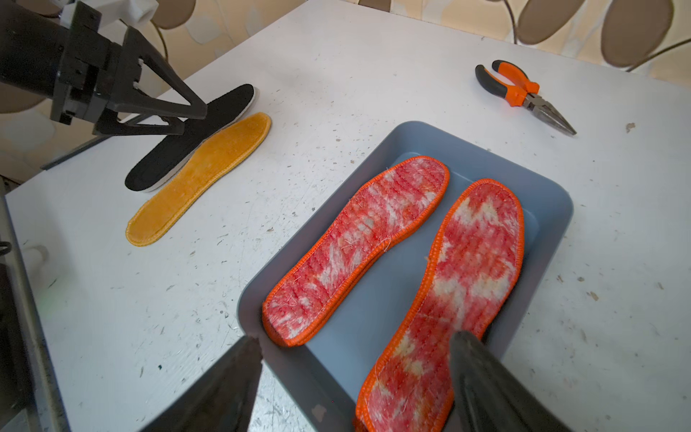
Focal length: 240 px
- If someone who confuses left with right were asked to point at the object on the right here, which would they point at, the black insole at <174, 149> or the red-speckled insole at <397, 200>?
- The black insole.
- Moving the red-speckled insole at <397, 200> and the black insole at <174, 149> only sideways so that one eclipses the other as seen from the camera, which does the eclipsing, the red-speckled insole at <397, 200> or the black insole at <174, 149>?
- The red-speckled insole.
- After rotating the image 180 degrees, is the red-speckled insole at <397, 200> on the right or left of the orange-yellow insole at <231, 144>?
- Left.
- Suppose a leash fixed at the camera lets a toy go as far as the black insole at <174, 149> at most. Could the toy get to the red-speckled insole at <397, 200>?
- Yes.
